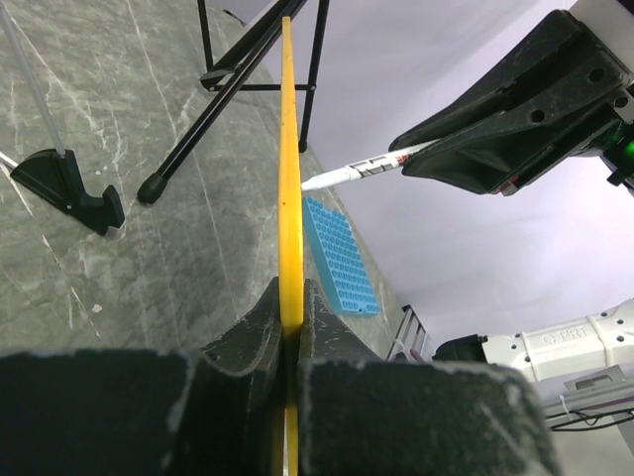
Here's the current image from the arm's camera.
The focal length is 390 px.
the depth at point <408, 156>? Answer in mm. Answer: About 232 mm.
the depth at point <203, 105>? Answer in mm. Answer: About 520 mm.
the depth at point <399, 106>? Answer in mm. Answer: About 761 mm.
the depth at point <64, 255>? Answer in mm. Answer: About 266 mm.
